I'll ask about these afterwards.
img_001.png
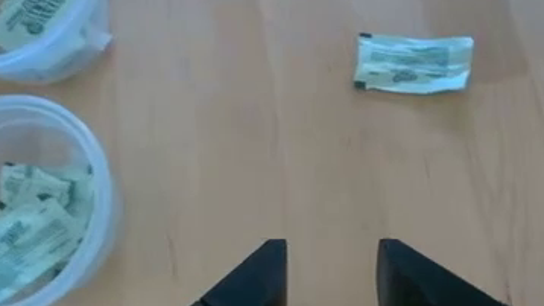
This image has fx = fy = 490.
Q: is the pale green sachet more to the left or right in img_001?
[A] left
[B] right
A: B
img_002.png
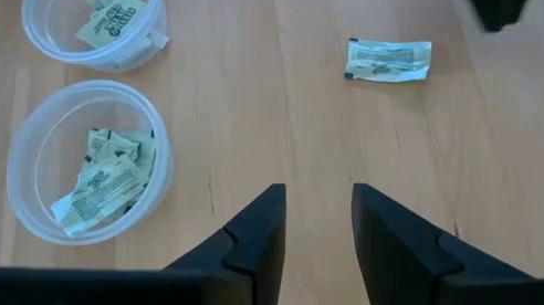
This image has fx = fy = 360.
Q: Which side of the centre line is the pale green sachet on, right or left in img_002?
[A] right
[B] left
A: A
